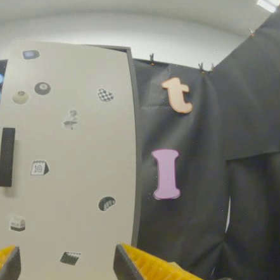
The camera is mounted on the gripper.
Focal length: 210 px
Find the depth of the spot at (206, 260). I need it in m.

1.060 meters.

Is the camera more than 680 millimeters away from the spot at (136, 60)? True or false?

True.

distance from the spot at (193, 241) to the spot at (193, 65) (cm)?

129.2 centimeters.

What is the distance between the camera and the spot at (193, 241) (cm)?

107.5 centimeters.

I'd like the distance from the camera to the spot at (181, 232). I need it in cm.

107.2 centimeters.

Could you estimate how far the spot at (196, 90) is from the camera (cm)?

130.7 centimeters.

